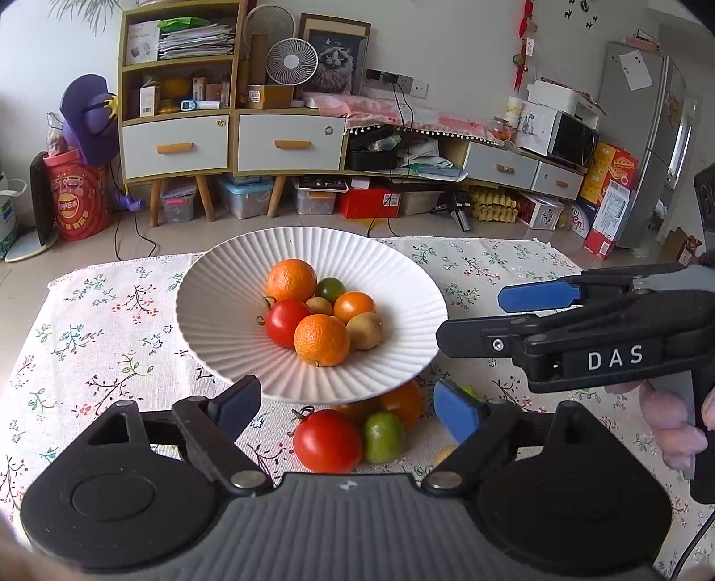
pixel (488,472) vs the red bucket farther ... The red bucket
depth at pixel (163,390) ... 20.1 centimeters
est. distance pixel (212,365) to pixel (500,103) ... 175.1 centimeters
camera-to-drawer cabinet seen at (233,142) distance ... 90.6 centimeters
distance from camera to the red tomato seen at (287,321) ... 22.5 centimeters
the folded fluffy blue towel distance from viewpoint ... Not in the image
